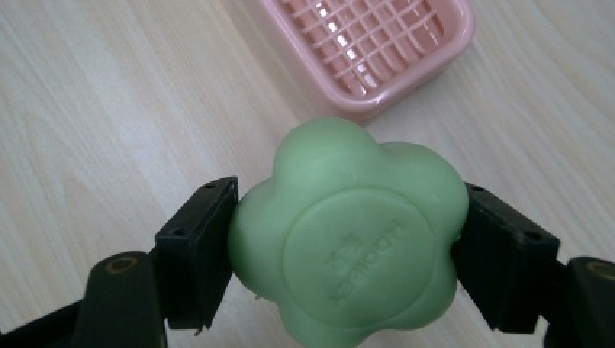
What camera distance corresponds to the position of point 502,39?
183 millimetres

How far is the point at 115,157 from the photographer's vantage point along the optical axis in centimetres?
17.5

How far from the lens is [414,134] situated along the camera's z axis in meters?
0.180

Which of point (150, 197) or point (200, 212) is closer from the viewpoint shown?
point (200, 212)

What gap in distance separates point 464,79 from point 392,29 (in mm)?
53

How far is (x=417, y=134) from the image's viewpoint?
18.0cm

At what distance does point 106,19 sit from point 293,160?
0.177 metres

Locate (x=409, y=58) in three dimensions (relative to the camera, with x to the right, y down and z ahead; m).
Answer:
(0.054, -0.061, 0.166)

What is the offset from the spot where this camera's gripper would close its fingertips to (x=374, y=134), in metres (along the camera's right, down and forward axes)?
(0.030, -0.029, 0.068)

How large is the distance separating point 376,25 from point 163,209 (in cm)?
15.4

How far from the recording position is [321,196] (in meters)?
0.069

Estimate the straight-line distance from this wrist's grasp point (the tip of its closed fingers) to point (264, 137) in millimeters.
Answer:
78

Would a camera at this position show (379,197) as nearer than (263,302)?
Yes

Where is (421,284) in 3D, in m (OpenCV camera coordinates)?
(0.027, 0.026, 0.074)

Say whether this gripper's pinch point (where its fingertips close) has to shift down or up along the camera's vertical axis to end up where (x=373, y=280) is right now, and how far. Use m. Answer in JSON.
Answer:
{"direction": "down", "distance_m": 0.018}

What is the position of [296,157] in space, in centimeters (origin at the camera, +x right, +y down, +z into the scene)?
(-0.2, -0.4, 7.3)

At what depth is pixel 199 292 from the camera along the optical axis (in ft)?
0.221

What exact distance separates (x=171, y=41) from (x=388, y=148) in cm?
15.6

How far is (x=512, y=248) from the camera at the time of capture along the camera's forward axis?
0.065 meters

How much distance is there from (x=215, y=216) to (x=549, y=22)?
21.9 cm

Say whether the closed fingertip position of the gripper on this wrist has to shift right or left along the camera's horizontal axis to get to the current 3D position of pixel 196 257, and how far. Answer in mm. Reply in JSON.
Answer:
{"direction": "left", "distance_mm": 32}

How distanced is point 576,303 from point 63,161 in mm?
222

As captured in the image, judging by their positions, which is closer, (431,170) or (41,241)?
(431,170)

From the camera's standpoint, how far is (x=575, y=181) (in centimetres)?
18.0

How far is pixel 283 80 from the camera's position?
0.180m
